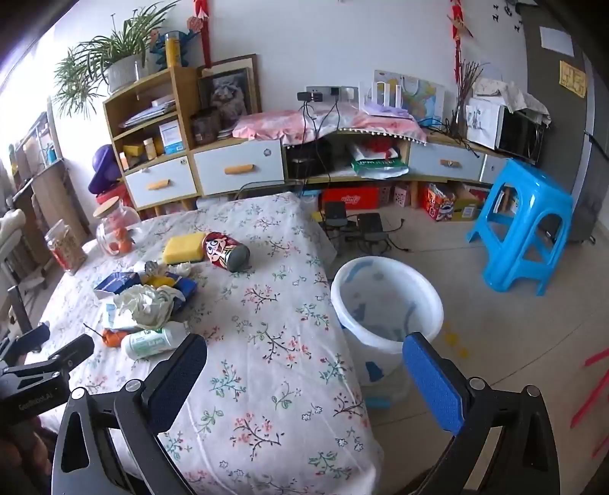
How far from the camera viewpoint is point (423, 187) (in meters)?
1.049

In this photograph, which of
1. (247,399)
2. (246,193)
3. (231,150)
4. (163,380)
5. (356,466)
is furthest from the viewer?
(246,193)

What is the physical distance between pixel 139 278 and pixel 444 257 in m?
0.999

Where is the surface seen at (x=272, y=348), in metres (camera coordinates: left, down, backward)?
(0.042, 0.101, -0.282)

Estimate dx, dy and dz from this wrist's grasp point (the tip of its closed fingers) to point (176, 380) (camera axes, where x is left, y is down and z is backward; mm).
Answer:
(53, 8, 54)

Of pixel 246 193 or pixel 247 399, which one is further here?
pixel 246 193

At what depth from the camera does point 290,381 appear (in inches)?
9.74

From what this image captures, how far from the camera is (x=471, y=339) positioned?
0.575 meters

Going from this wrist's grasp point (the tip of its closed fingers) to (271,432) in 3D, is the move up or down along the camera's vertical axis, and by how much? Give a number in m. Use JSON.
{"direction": "down", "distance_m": 0.136}

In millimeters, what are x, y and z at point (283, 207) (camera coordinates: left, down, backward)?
(53, -143, -539)

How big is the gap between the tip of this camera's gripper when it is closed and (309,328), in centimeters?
17.6

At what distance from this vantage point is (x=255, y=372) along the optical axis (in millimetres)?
257

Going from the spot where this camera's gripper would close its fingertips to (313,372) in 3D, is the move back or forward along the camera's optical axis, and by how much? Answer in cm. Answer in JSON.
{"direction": "forward", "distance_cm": 12.5}

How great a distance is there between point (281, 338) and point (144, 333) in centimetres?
19.5

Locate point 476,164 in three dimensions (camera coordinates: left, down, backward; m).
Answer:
(-0.889, -0.540, -0.893)

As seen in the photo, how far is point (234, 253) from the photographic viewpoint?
0.365 metres

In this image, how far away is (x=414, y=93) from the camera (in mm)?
882

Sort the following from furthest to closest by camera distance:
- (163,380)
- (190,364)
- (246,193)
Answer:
(246,193) → (190,364) → (163,380)

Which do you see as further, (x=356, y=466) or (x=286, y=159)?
(x=286, y=159)

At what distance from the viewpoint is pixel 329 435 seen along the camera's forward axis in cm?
19.5

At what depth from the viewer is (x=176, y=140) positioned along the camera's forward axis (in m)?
0.794

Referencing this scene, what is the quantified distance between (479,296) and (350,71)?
115.3cm

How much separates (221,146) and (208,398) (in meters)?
0.891

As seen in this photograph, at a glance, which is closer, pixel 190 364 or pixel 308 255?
pixel 190 364

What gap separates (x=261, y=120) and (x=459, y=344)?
3.610ft

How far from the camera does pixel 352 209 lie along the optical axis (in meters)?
1.125

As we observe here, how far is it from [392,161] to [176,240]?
3.025 ft
